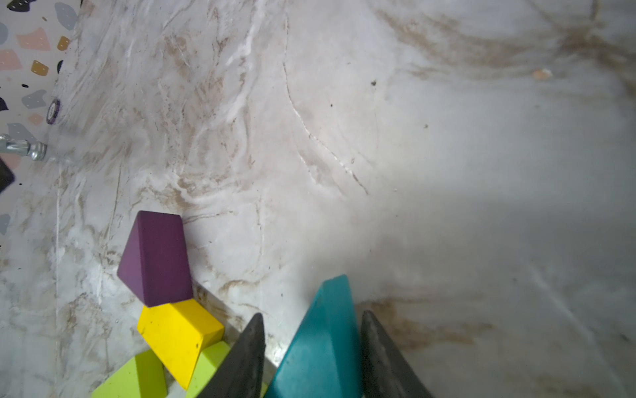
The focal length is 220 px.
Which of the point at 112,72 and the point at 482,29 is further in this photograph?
the point at 112,72

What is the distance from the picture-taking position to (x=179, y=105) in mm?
195

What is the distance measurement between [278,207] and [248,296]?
5.1 cm

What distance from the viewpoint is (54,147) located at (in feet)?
1.090

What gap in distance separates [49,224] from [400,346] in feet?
1.415

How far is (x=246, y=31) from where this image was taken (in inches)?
6.65

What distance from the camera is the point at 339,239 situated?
4.30 inches

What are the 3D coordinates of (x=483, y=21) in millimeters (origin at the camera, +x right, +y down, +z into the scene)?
(74, -71, 96)

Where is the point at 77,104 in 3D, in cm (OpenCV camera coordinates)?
(-33.6, -12.3, 31.7)

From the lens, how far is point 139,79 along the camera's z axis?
0.238m

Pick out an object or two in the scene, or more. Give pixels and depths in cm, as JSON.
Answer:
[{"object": "teal triangle", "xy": [323, 344], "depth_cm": 7.6}]

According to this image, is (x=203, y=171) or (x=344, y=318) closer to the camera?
(x=344, y=318)

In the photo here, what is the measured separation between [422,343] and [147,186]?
0.227m

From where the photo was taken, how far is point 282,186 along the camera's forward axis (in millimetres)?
130

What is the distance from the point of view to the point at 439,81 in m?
0.100

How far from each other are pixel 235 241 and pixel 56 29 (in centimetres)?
60.3

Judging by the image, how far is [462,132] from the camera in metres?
0.093

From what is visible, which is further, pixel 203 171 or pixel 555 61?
pixel 203 171
